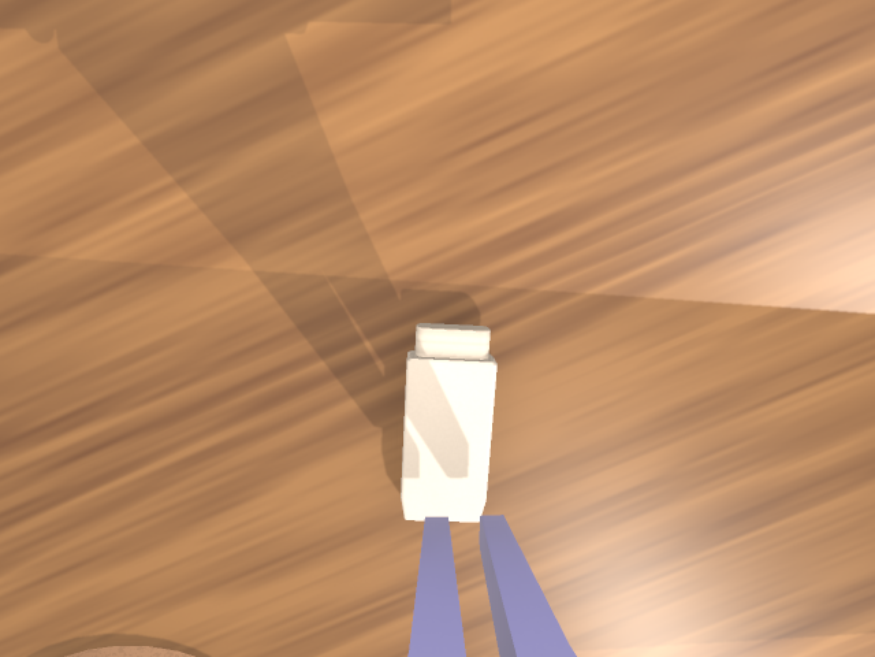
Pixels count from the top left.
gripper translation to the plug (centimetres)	0.3 to the left, 2.2 up and 1.0 forward
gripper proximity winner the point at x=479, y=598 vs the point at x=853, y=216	point at x=479, y=598
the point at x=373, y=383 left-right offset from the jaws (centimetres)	2.1 to the left
